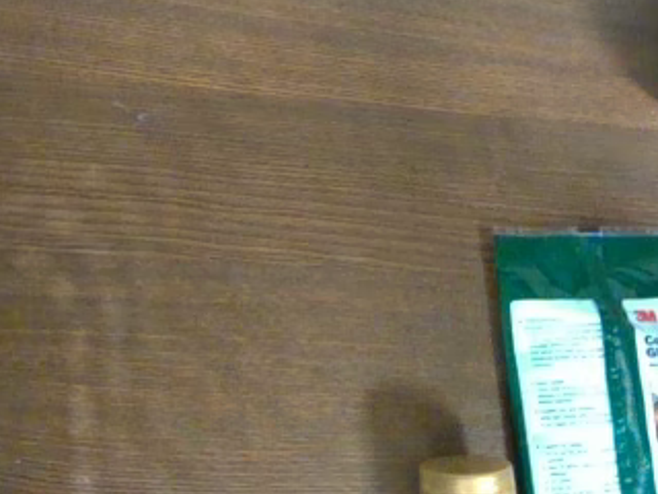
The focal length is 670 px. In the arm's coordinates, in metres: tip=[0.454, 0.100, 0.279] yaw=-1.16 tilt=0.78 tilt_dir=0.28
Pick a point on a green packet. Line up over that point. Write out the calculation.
Green packet: pixel (607, 379)
Spot straight below the gripper: (244, 395)
Error right in the picture ≈ 0.208 m
Error up in the picture ≈ 0.010 m
Picture right, in the arm's axes = (cos(yaw), sin(yaw)) = (cos(-1.16), sin(-1.16)) = (0.399, -0.917)
Picture up, in the arm's axes = (-sin(yaw), cos(yaw)) = (0.917, 0.399)
Move = error right · picture right + error up · picture up = 0.208 · (0.399, -0.917) + 0.010 · (0.917, 0.399) = (0.092, -0.187) m
Target = tip + move = (0.454, 0.100) + (0.092, -0.187) = (0.546, -0.087) m
Distance to move = √(0.092² + (-0.187)²) = 0.208 m
Lined up before moving (within 0.02 m)? 0.208 ≥ 0.02, so no
